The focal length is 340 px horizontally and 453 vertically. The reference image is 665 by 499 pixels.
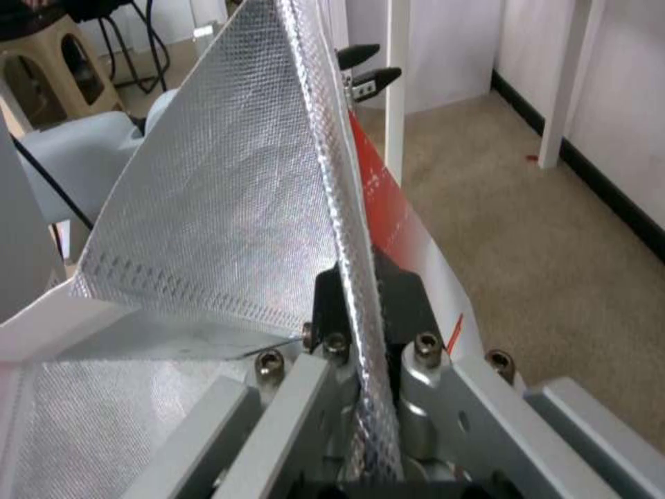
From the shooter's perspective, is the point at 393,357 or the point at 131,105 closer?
the point at 393,357

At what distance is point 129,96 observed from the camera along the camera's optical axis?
1.93 m

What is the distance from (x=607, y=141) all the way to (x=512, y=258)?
38.5 centimetres

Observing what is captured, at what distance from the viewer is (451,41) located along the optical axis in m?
1.34

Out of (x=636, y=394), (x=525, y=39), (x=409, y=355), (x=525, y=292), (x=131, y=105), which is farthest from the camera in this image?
(x=131, y=105)

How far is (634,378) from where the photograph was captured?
0.70 m

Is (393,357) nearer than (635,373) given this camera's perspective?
Yes

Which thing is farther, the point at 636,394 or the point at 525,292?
the point at 525,292

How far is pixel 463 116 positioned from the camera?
138.2cm

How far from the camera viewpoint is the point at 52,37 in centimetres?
132.9

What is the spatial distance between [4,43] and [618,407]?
83.37 inches

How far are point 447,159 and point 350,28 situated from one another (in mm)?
530

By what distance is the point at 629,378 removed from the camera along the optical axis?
702 millimetres

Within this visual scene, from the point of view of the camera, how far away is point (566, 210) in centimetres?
100.2

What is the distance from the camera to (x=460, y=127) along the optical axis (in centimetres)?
134.8

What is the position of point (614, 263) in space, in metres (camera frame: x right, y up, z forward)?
(0.730, -0.022, 0.868)

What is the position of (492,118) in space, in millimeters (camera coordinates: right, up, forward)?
(632, 400, 1337)

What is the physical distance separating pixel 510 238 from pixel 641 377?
1.257 ft

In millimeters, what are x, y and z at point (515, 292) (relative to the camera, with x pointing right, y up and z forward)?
(470, -79, 871)

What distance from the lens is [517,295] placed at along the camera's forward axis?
2.836ft

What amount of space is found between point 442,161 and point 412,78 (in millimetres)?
340

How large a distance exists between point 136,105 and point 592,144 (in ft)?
6.85

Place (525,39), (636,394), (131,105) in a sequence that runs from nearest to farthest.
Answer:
(636,394), (525,39), (131,105)
